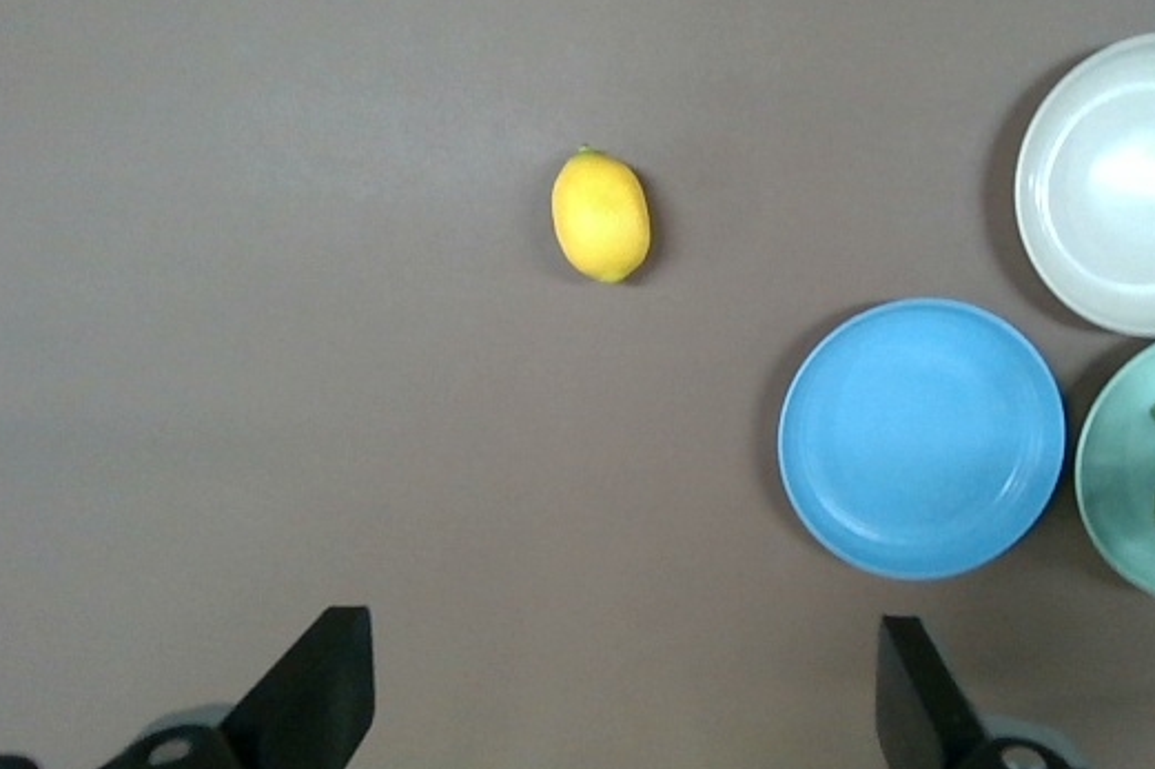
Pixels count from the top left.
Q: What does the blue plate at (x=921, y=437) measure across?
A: I'd estimate 19.8 cm.
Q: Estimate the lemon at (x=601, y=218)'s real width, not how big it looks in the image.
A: Approximately 6.3 cm.
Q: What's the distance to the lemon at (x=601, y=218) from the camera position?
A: It's 54.6 cm away.
